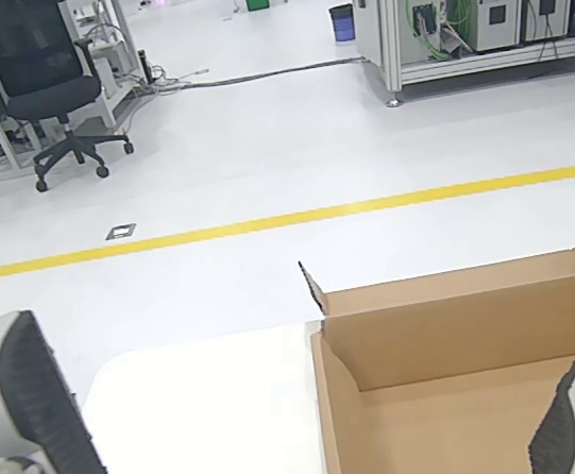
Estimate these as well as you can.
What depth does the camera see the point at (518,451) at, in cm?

About 31.5 centimeters

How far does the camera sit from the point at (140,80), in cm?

About 429.5 centimeters

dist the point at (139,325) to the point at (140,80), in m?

About 3.033 meters

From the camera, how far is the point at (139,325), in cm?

About 175.2 centimeters

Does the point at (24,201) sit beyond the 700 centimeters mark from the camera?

No

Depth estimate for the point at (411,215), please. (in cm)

About 203.9 centimeters

